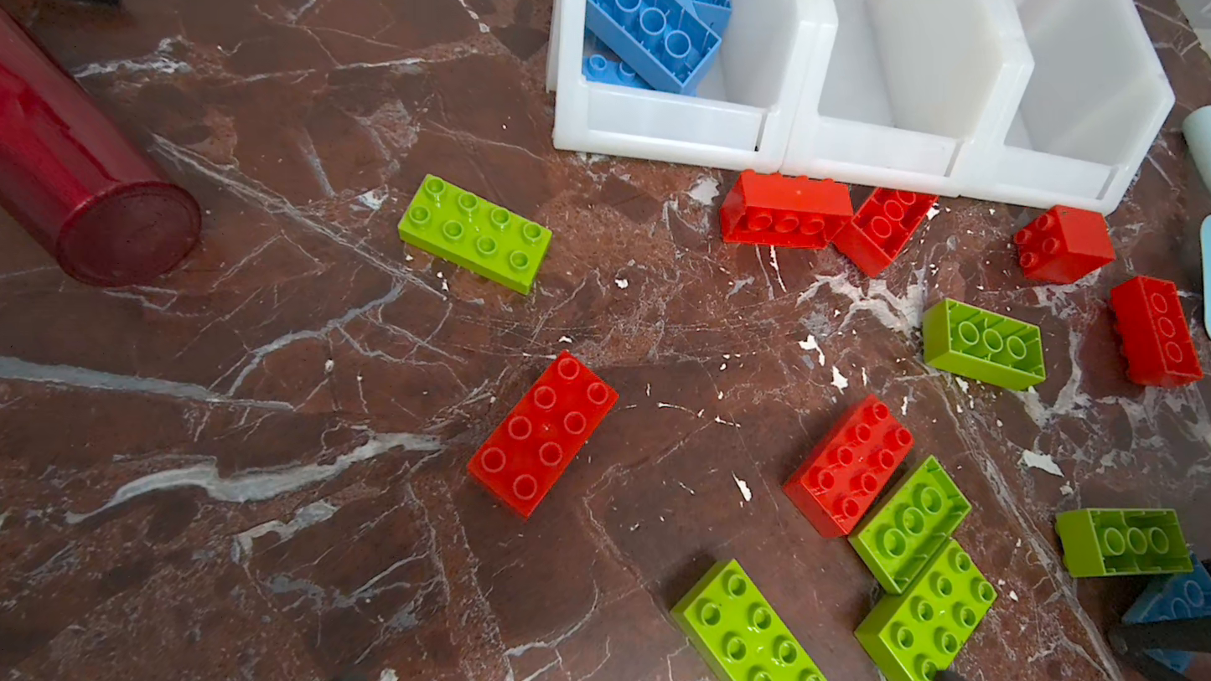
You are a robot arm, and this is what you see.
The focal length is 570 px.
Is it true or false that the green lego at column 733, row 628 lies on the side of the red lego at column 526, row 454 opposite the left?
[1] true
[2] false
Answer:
1
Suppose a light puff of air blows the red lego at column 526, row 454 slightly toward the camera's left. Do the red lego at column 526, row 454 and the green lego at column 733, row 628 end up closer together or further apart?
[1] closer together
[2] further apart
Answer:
2
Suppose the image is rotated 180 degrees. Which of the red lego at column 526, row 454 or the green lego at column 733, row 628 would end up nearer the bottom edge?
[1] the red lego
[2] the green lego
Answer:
1
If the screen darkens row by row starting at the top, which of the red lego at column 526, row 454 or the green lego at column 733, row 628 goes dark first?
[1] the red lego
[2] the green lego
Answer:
1
